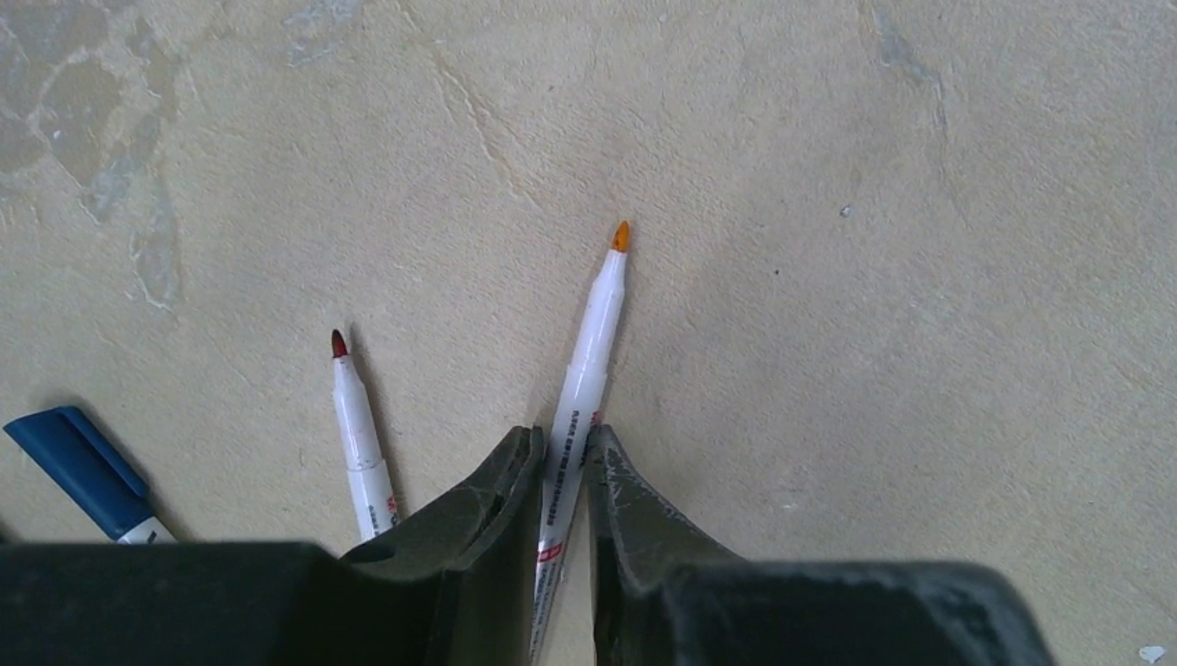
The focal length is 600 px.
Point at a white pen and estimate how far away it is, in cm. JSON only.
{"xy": [578, 405], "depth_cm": 14.8}
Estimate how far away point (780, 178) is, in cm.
13.9
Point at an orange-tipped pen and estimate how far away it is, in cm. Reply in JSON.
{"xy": [623, 228], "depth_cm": 14.2}
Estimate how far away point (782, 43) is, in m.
0.133
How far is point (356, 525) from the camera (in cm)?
16.5
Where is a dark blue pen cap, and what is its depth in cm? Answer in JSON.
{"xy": [54, 433], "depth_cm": 15.9}
